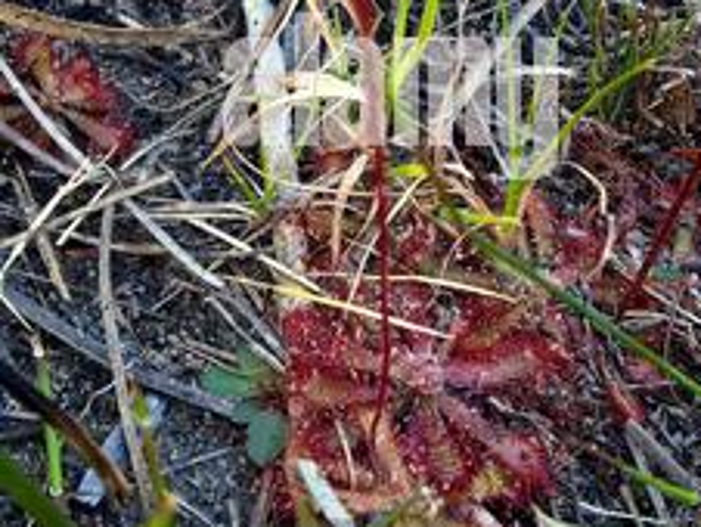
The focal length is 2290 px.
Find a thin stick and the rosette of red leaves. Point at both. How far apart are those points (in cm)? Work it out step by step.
Thin stick: at (119, 364), depth: about 21.1 cm
Rosette of red leaves: at (451, 404), depth: about 21.5 cm
Difference in the image plane: about 3.1 cm
Depth difference = 21.5 - 21.1 = 0.4 cm
Distance = sqrt(difference in the image plane^2 + depth difference^2) = sqrt(3.1^2 + 0.4^2) = 3.1 cm
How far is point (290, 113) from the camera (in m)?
0.229
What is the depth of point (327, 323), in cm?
21.7
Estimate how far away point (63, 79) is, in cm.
22.9
